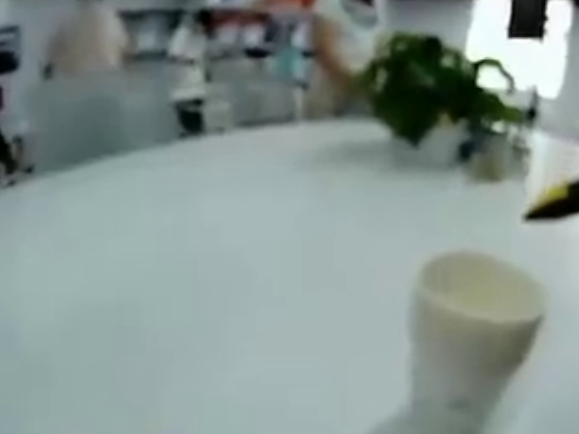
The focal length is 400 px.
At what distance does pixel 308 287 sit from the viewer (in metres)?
0.406

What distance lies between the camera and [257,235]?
532mm

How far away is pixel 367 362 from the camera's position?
0.982 ft

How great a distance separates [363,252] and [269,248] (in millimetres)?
118

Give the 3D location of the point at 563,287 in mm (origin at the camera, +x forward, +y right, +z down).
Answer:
(384, 322, 77)

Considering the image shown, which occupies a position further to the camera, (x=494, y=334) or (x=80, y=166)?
(x=80, y=166)

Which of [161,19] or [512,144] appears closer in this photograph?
[512,144]

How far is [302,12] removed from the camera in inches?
213.06

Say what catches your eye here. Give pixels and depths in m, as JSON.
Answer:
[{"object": "white worktop", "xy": [164, 306], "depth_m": 0.383}, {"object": "potted plant", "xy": [429, 94], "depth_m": 0.751}, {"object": "single white paper cup", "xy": [473, 347], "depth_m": 0.168}]

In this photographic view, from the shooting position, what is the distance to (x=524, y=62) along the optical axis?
15.403 ft

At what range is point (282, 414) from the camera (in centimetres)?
25.4

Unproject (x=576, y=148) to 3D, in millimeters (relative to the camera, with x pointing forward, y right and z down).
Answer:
(1420, 1242, -362)

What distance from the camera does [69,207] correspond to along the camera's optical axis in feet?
2.238

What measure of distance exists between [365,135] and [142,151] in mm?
681

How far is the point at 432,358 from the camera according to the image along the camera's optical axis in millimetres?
187

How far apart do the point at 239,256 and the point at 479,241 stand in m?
0.326

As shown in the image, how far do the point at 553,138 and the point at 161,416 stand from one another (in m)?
1.959

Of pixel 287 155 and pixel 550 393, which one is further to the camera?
pixel 287 155
